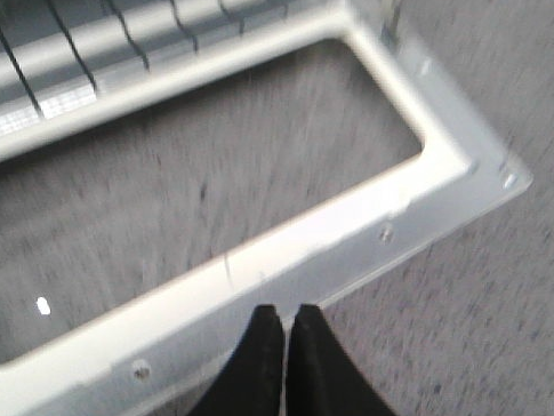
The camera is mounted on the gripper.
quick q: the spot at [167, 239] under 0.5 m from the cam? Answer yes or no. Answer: Yes.
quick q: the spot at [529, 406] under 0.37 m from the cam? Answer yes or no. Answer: Yes.
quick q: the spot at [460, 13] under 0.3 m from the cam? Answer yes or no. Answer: No.
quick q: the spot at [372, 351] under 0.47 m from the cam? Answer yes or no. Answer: Yes.
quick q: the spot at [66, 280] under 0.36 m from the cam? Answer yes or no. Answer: Yes.
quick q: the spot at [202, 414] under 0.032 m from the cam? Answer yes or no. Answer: No.
